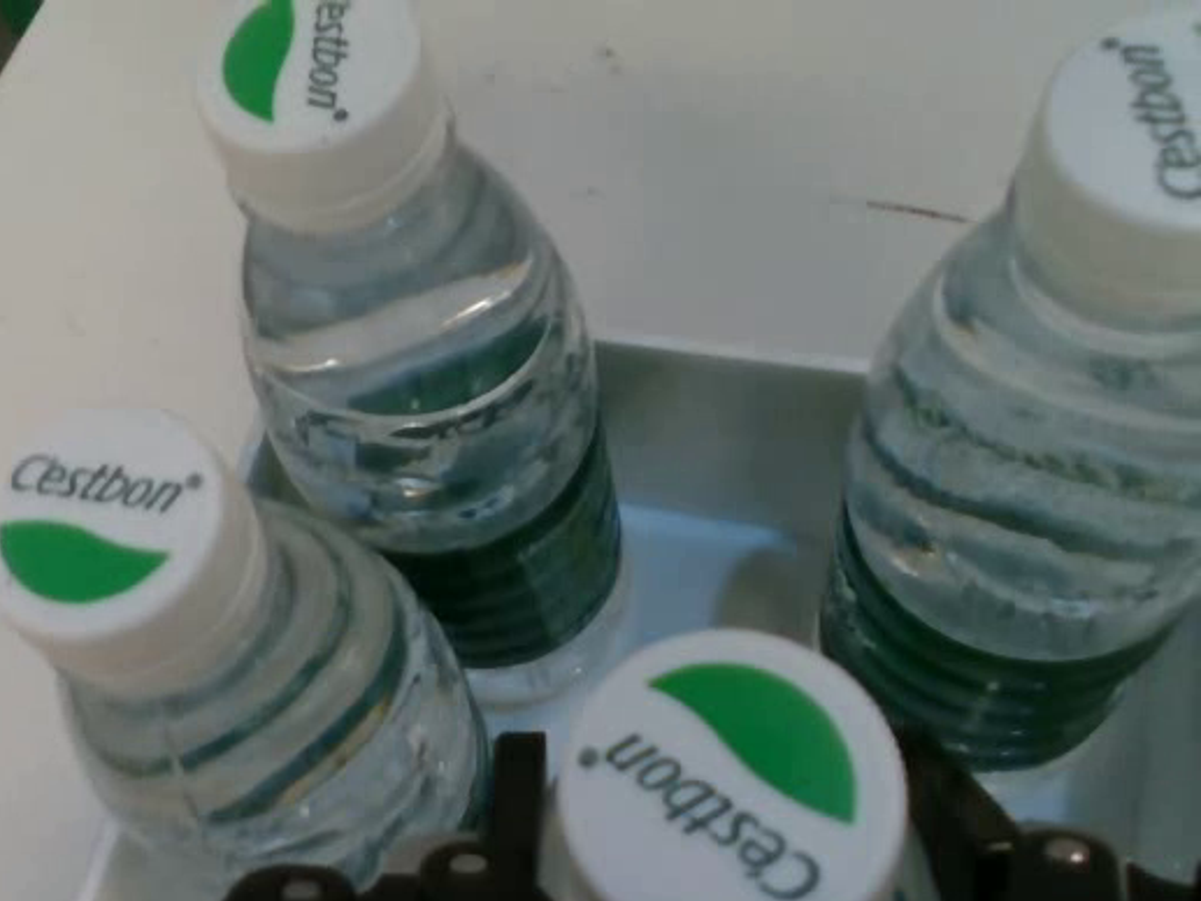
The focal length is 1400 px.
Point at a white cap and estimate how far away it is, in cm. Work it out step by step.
Position in the image: (321, 98)
Endpoints: (205, 116), (449, 116)
Size in pixels = 449 - 205 = 244 px
Real size ≈ 3.2 cm
Depth = focal length × real size / size in pixels = 1400 × 3.2 / 244 = 18.4 cm
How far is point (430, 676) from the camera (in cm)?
21.6
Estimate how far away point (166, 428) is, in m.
0.165
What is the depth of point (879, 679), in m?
0.263
